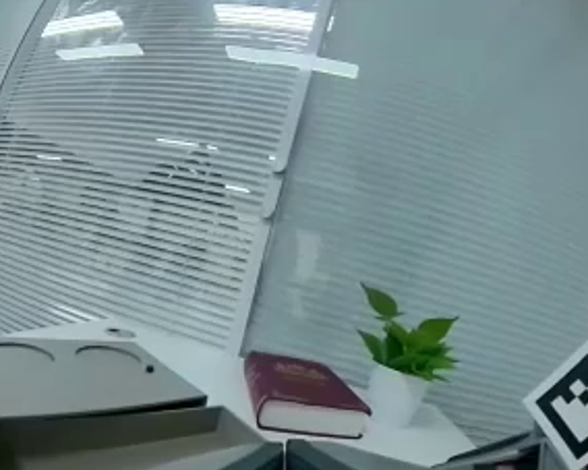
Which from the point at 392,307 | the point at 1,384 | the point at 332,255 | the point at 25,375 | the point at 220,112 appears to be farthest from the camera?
the point at 220,112

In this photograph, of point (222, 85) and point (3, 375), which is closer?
point (3, 375)

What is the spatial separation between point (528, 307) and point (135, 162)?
1032mm

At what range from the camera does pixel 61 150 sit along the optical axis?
0.783m

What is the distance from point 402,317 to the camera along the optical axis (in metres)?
0.655

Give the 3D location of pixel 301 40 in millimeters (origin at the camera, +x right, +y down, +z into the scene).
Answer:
(20, -511, 781)

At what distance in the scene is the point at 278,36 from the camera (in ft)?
2.586

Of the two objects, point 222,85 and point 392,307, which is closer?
point 392,307

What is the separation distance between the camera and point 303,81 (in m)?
0.756

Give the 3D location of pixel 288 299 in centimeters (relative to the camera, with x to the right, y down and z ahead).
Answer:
(-1.1, 14.1, 67.7)

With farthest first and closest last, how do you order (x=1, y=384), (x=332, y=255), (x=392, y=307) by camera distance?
(x=332, y=255), (x=392, y=307), (x=1, y=384)

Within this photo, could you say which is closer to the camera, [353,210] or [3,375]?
[3,375]

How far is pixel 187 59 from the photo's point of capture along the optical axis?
79.5 cm

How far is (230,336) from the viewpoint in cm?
65.8

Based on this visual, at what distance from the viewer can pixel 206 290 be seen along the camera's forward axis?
2.248 feet

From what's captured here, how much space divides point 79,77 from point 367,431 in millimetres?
1175

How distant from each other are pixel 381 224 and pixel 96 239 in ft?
2.305

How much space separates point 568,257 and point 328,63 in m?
0.774

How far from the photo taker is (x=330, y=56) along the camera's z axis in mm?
771

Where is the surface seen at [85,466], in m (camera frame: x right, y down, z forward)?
(-0.170, 0.179, 0.177)

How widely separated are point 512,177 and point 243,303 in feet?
2.344

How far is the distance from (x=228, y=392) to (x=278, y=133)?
57.1 cm

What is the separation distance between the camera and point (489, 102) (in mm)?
729
